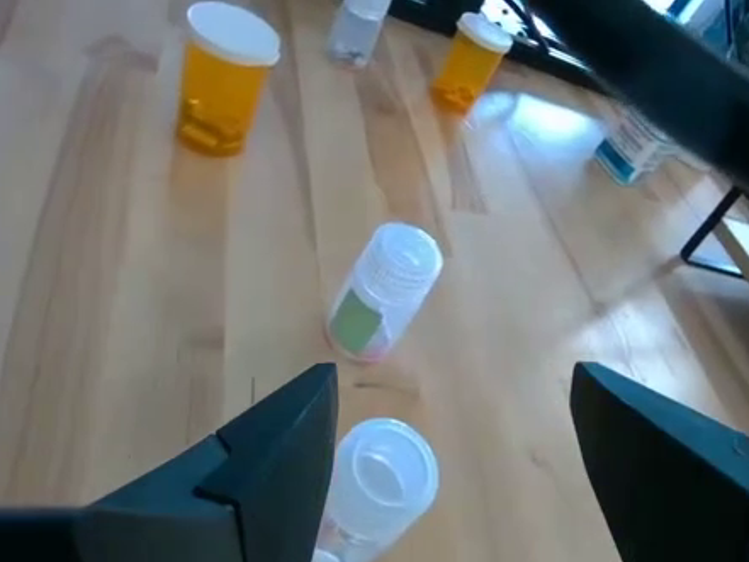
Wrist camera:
**Question:** With image x growing to the right, if the target is the white cap near (233, 33) and the gripper is at the white bottle near (360, 38), is the error (target x minus gripper x) positive or negative?
**Answer:** negative

**Question:** A stop to keep the white cap near (233, 33) from being shoved away by the gripper should go on which side of the white cap near (233, 33), left or right, in the camera's view?
**Answer:** left

